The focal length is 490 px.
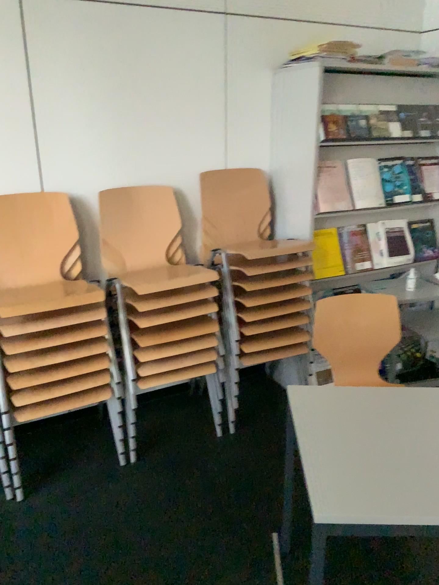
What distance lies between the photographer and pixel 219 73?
2.58 meters

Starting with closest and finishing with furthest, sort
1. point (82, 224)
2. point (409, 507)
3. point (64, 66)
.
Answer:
point (409, 507), point (64, 66), point (82, 224)

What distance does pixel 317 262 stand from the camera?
8.95 ft

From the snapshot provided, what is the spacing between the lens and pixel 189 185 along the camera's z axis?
269cm

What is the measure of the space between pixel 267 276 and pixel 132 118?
1.05 m

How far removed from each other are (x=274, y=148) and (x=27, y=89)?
1.30m

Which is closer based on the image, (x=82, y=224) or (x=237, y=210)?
(x=82, y=224)

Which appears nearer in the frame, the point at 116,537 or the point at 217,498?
the point at 116,537

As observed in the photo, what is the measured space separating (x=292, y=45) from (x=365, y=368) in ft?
5.91

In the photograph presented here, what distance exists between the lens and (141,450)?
2.49 meters

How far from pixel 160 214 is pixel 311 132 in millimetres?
917

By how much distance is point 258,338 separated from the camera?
2535mm

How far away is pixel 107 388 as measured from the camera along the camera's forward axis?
226 cm

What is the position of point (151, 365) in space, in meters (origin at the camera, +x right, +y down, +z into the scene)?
(-0.32, 0.38, 2.31)

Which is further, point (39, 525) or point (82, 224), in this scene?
point (82, 224)

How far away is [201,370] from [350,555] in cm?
100

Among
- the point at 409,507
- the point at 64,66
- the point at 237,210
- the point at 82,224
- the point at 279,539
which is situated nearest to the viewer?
the point at 409,507

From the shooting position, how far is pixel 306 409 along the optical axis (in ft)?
5.16

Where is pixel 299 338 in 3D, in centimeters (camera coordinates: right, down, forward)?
(43, 28, 261)

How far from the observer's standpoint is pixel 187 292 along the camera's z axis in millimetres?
2252

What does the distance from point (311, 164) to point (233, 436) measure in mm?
1535

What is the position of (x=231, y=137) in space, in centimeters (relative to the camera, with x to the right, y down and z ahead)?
(7, -83, 272)

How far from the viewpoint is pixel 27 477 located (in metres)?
2.32
